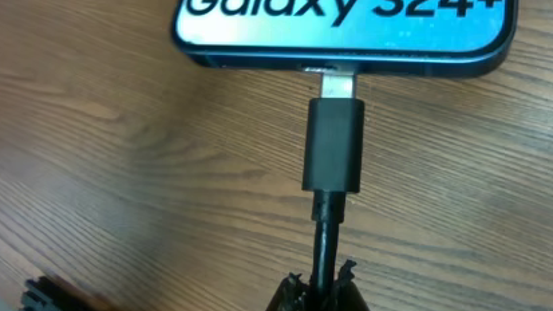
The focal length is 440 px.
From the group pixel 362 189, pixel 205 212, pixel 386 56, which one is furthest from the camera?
pixel 205 212

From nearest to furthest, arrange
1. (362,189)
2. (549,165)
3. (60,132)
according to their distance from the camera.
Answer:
1. (549,165)
2. (362,189)
3. (60,132)

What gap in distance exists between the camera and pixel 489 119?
28.3 centimetres

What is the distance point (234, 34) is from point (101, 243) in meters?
0.433

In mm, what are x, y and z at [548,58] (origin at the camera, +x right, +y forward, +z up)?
(179, 265, 64)

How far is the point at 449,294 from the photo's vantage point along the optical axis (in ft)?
0.969

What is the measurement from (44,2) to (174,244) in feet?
1.098

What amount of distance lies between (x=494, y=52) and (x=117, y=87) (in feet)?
1.463

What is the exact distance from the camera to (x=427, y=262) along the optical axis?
0.995ft

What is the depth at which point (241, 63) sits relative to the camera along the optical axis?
0.099 meters

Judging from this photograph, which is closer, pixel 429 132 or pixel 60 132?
pixel 429 132

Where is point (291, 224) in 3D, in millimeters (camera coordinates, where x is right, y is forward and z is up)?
(13, 361, -57)

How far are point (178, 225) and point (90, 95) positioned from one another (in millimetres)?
182

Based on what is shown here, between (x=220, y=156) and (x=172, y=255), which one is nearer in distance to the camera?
(x=220, y=156)

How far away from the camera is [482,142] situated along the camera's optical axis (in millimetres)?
285

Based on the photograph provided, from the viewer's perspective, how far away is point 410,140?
311 millimetres

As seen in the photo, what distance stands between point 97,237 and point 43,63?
0.709 feet

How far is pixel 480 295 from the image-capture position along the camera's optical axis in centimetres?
28.5

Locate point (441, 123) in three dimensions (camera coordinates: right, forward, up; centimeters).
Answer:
(11.8, 30.0, 2.3)

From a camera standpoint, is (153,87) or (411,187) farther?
(153,87)

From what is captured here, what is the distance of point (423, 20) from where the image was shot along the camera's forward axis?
0.266 ft

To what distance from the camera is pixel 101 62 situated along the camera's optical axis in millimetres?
483
